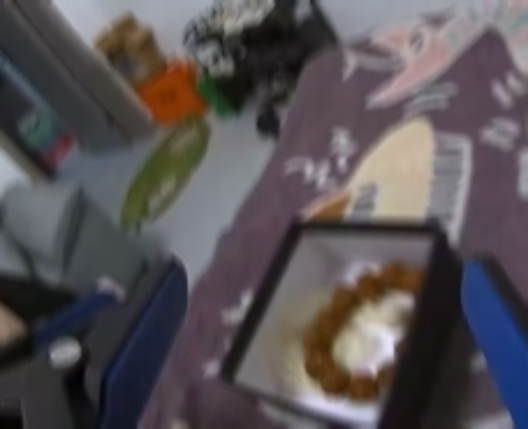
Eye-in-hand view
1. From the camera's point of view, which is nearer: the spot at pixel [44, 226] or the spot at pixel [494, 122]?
The spot at pixel [494, 122]
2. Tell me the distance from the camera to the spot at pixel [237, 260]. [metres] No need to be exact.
Around 0.4 m
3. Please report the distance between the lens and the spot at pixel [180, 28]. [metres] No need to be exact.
Around 2.2 m
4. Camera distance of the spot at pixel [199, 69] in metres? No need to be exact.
Around 2.2 m
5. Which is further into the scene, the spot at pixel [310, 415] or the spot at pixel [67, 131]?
The spot at pixel [67, 131]
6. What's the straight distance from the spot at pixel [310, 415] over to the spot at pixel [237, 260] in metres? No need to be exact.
Around 0.2 m
